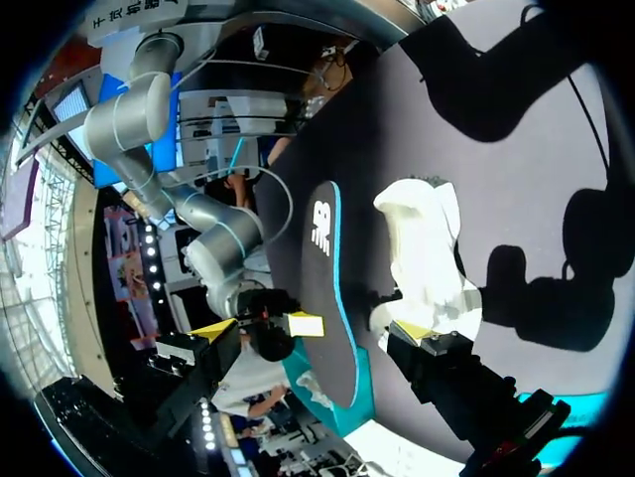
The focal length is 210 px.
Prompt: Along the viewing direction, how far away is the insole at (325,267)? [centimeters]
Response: It's about 20.7 cm away.

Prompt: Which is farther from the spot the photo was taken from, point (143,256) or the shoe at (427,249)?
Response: Point (143,256) is more distant.

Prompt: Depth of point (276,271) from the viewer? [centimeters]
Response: Its depth is about 97.7 cm.

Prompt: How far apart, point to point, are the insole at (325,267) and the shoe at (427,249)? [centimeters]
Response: About 13.1 cm apart.

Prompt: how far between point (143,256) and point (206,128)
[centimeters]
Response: Somewhere around 365.1 cm.

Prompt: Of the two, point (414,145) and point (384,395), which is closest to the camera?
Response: That would be point (414,145).

